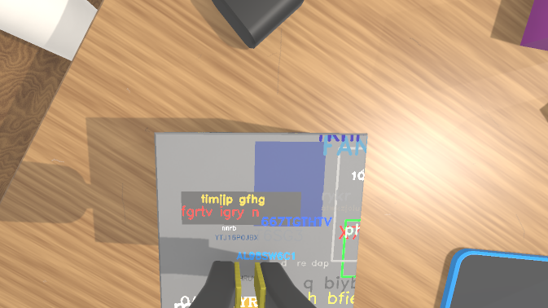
**How far off is the phone from whoever took this picture? I need it in mm. Just the number.**
230

**to point at the phone how must the gripper move in left right and up down
I need it in mm. Just the number. Positive means left and down.**
[-197, 64]

